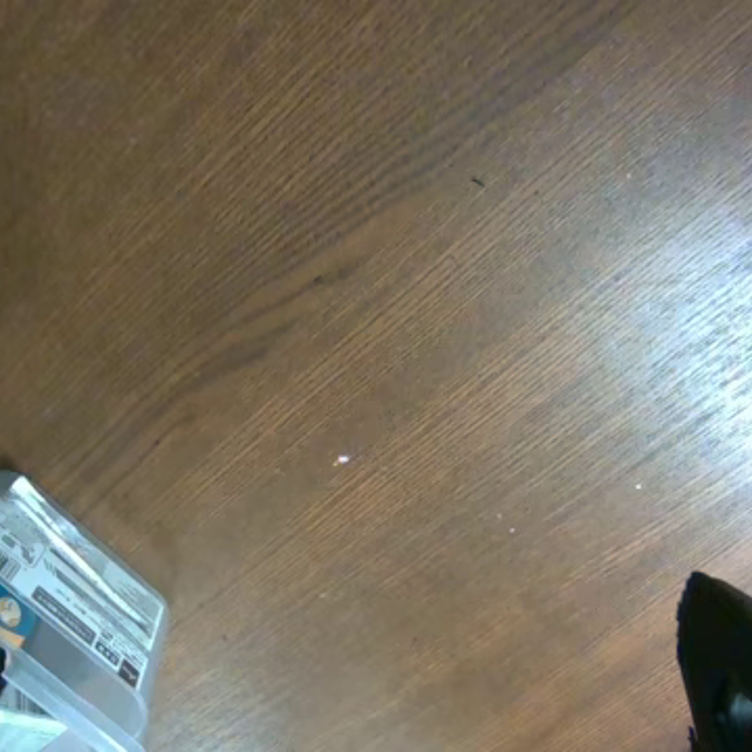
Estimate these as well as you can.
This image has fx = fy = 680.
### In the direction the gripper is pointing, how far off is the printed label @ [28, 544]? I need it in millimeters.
150 millimeters

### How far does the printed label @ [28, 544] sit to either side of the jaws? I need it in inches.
left 4.5 inches

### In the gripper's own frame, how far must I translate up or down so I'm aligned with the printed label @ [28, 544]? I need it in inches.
down 4.2 inches

